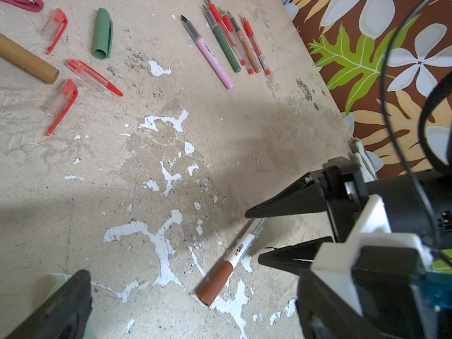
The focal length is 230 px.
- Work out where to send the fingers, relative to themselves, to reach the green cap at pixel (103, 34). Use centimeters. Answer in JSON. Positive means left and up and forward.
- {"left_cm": 9, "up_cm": 8, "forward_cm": 19}
